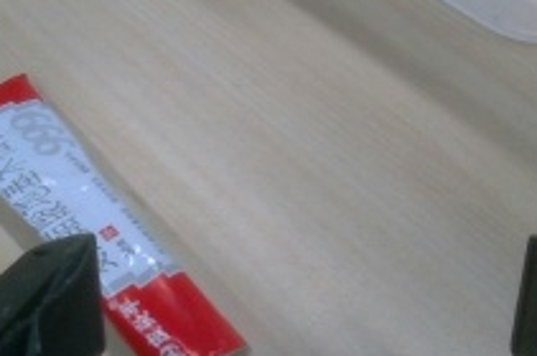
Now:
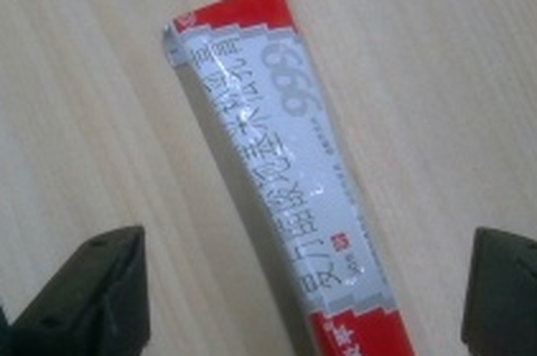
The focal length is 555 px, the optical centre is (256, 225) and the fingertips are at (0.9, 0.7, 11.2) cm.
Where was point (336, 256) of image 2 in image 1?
[107, 245]
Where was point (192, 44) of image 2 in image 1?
out of view
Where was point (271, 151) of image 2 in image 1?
[29, 185]
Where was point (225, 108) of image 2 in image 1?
out of view
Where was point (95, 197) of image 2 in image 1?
out of view
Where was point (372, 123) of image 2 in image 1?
[136, 150]
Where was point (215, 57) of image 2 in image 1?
out of view
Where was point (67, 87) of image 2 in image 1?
out of view
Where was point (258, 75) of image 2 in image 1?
[9, 136]
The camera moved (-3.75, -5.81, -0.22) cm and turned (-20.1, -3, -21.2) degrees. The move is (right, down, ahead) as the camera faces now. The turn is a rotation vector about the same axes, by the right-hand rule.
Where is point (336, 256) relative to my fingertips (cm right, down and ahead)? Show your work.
Same point in image 1: (107, 245)
Lens distortion: small
Corrected for the turn = (107, 245) rotated by (20.1, 3, 21.2) degrees = (169, -5)
Disparity in y = -5 − 256 = -261 px
Pixels from centre = -5 − 225 = -230 px
Depth = (focal length × move down − pixels from centre × move ahead) / disparity = (555 × (-5.81) − (-230) × (-0.22)) / (-261) = (-3224.55 − 50.6) / (-261) = -3275.15 / (-261) = 12.5 cm
Right of the camera = (x − centre x) × depth / focal length = (336 − 256) × 12.5 / 555 = 1.8 cm
Down from the camera = (y − centre y) × depth / focal length = (256 − 225) × 12.5 / 555 = 0.7 cm
Offset = (right, down, depth) − fingertips = (1.8, 0.7, 12.5) − (0.9, 0.7, 11.2) = (0.9, 0.0, 1.3) cm
Between the fingers? maybe
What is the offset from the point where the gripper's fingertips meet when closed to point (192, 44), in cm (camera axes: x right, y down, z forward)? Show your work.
Same point in image 1: out of view, so can't triangulate
Estimated depth ≈ 13.5 cm
Right of the camera = (x − centre x) × depth / focal length = (192 − 256) × 13.5 / 555 = -1.6 cm
Down from the camera = (y − centre y) × depth / focal length = (44 − 225) × 13.5 / 555 = -4.4 cm
Offset = (right, down, depth) − fingertips = (-1.6, -4.4, 13.5) − (0.9, 0.7, 11.2) = (-2.5, -5.1, 2.3) cm
Between the fingers? no
